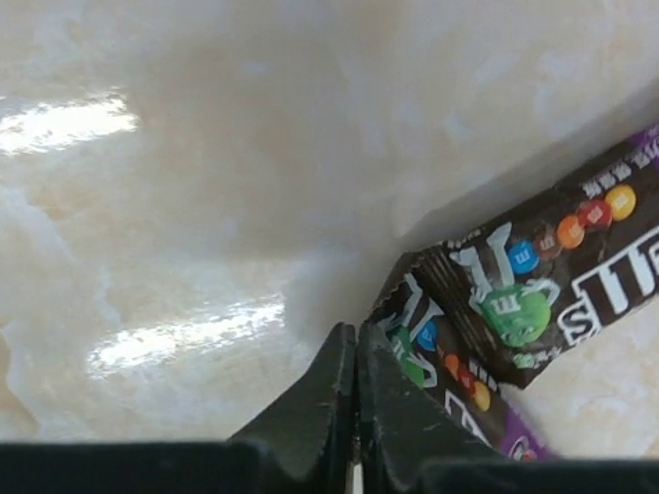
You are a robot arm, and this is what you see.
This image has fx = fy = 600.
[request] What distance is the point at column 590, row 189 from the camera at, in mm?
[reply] 162 millimetres
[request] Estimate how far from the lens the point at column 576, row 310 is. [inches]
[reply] 6.6 inches
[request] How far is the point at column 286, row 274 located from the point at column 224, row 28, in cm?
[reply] 6.6 centimetres
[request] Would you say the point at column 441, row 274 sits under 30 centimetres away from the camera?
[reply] yes
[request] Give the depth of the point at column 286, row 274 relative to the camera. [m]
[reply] 0.171 metres
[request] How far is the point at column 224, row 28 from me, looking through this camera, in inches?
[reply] 5.7 inches
